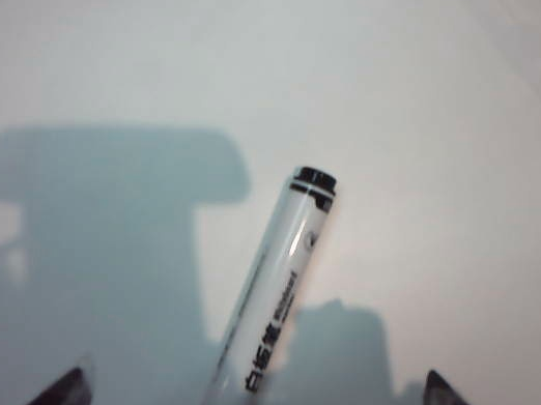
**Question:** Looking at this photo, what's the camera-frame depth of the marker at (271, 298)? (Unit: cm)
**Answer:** 14.8

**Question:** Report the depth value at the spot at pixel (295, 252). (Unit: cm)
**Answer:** 14.9

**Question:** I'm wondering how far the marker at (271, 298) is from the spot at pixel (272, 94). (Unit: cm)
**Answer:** 7.0

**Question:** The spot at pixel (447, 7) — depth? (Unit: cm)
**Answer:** 16.8

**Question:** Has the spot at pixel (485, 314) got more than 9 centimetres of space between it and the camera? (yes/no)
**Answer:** Yes.

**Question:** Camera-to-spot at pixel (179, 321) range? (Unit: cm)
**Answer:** 15.9

